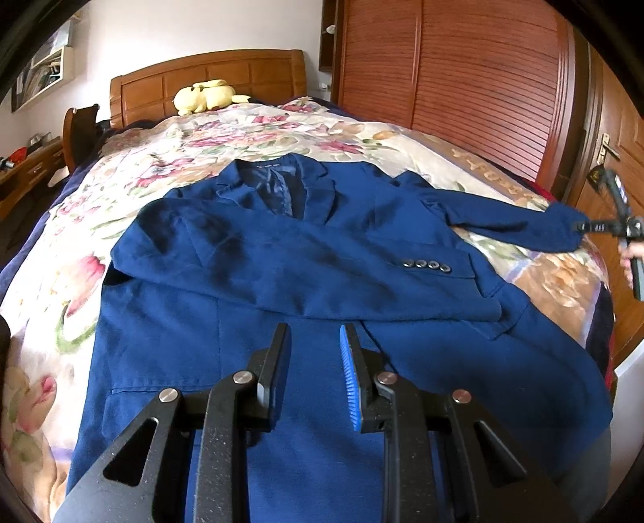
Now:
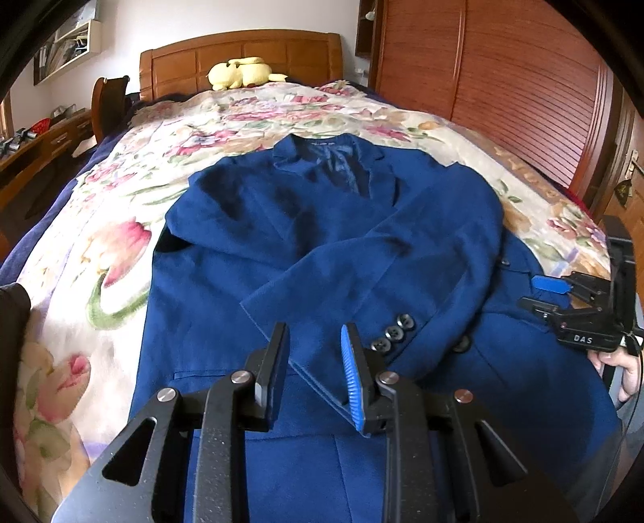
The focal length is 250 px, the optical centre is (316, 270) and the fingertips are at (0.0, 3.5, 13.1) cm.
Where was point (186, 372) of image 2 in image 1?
[119, 388]
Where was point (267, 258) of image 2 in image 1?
[189, 286]
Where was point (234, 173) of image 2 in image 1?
[172, 206]
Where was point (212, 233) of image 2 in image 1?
[144, 266]
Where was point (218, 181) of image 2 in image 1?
[156, 215]
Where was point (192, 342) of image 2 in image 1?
[125, 363]
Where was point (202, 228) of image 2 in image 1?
[137, 263]
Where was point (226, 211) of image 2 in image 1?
[158, 246]
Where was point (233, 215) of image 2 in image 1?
[163, 249]
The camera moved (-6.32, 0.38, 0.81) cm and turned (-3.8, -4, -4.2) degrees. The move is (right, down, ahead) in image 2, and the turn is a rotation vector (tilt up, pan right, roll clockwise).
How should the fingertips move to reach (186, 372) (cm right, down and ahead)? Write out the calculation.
Match in image 1: (119, 388)
Lens distortion: too large to triangulate
Depth by eye ≈ 14.0 cm
Right of the camera ≈ -8.7 cm
Down from the camera ≈ 6.8 cm
From the fingertips = (right, down, depth) − fingertips = (-8.7, 6.8, 14.0) − (0.0, 3.5, 13.1) = (-8.7, 3.3, 0.9) cm
Between the fingers? no
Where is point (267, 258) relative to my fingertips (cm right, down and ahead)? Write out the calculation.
Match in image 1: (189, 286)
Lens distortion: too large to triangulate
Depth by eye ≈ 21.5 cm
Right of the camera = (x − centre x) × depth / focal length = (267 − 316) × 21.5 / 250 = -4.2 cm
Down from the camera = (y − centre y) × depth / focal length = (258 − 270) × 21.5 / 250 = -1.0 cm
From the fingertips = (right, down, depth) − fingertips = (-4.2, -1.0, 21.5) − (0.0, 3.5, 13.1) = (-4.2, -4.5, 8.4) cm
Between the fingers? no
